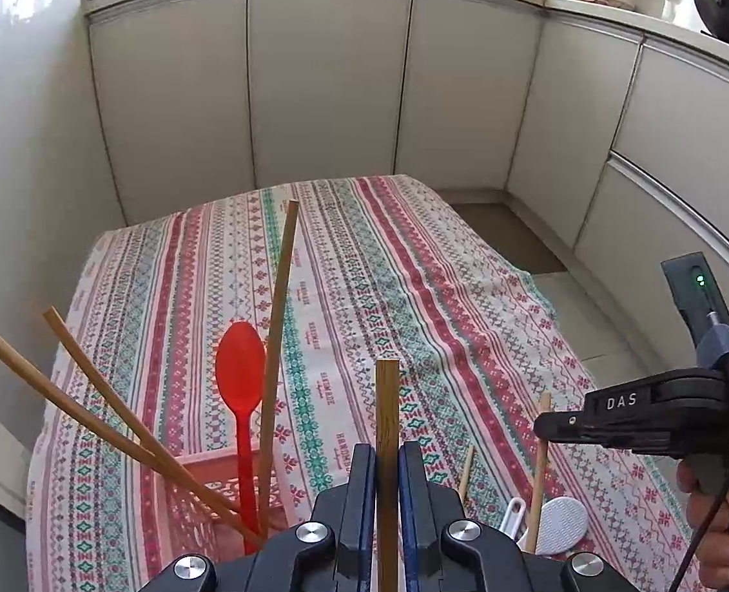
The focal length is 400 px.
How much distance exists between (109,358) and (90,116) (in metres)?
0.75

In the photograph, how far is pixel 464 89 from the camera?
1.01 metres

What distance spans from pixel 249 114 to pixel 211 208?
45.4 cm

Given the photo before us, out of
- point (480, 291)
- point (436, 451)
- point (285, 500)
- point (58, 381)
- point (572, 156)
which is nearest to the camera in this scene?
point (285, 500)

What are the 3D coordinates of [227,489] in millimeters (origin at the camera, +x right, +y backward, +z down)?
(-91, -224, 122)

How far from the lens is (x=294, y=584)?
6.0 cm

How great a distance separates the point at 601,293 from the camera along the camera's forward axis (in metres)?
0.94

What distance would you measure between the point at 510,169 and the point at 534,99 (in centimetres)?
26.8

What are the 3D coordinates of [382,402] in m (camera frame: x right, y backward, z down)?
(0.005, -0.114, 0.031)

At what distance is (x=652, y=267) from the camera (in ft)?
2.37

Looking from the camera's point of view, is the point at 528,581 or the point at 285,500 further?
the point at 285,500

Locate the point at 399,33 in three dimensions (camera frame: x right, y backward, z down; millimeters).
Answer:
(76, -866, -687)

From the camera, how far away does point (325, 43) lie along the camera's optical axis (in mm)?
846

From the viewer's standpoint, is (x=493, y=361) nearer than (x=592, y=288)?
Yes

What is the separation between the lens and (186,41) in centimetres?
74.5

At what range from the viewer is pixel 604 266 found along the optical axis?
883 mm

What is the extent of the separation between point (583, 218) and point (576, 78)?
39.2cm

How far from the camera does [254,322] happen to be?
0.42 metres

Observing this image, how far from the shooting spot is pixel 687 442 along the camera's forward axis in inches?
4.99

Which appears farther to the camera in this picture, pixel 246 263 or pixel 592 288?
pixel 592 288

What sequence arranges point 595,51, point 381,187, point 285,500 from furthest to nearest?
1. point 595,51
2. point 381,187
3. point 285,500

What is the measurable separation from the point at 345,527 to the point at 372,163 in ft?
3.69

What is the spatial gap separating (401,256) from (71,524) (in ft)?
1.59
